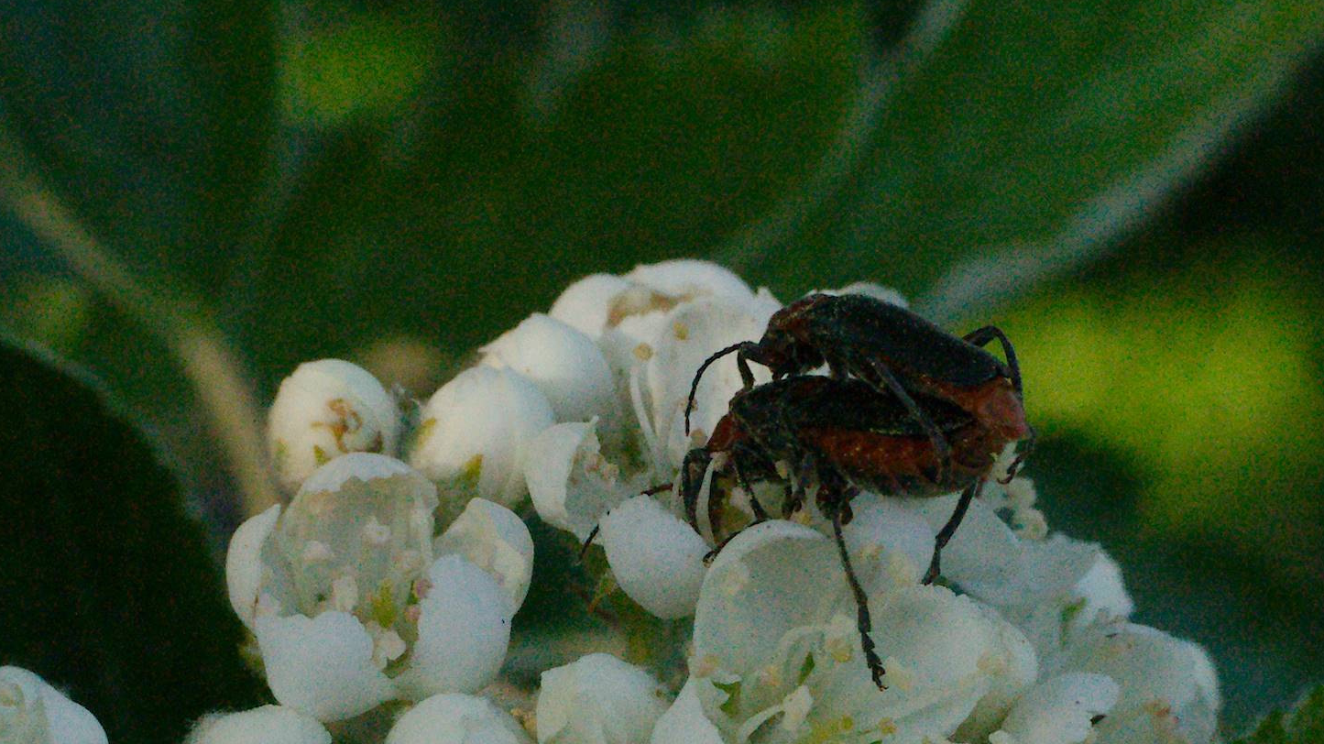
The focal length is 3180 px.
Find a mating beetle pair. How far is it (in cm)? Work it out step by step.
Pixel: (863, 417)
Edge pixels: (687, 424), (1022, 403)
Apparent size = √((1022 - 687)² + (424 - 403)²) = 336 px
True size ≈ 1.2 cm
Depth = focal length · true size / apparent size = 3180 · 1.2 / 336 = 11.4 cm
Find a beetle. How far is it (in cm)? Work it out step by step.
Pixel: (888, 359)
Edge pixels: (716, 352), (1022, 387)
Apparent size = √((1022 - 716)² + (387 - 352)²) = 308 px
True size ≈ 1.1 cm
Depth = focal length · true size / apparent size = 3180 · 1.1 / 308 = 11.4 cm
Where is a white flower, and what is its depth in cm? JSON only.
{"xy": [840, 734], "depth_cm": 12.0}
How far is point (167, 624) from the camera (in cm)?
12.5
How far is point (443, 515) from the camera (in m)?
0.122
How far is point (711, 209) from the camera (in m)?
0.160
